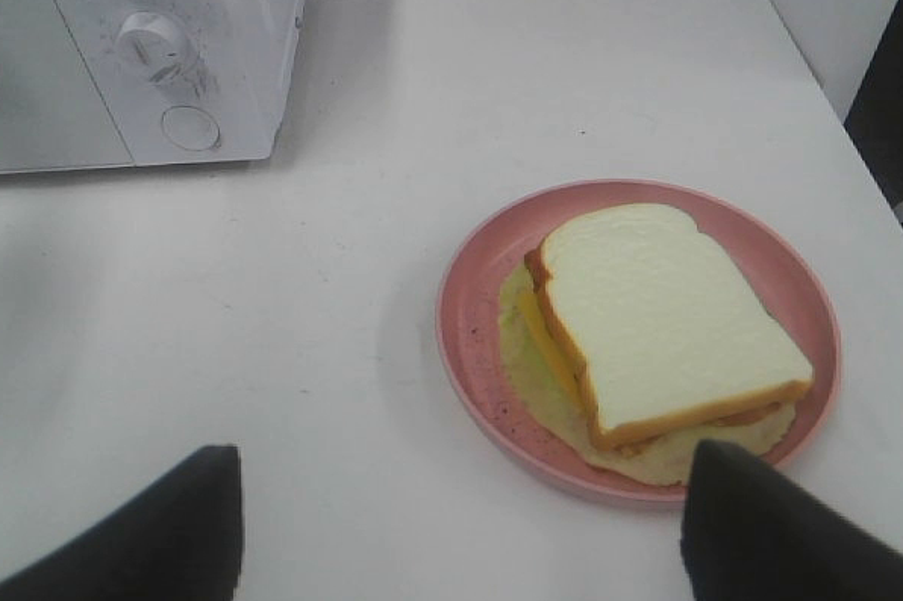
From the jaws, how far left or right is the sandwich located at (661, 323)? That's 102 millimetres to the right.
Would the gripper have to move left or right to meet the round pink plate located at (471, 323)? Right for the round pink plate located at (471, 323).
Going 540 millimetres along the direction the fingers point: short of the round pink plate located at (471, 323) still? Nope
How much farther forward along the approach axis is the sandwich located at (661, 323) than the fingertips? That'd be 242 millimetres.
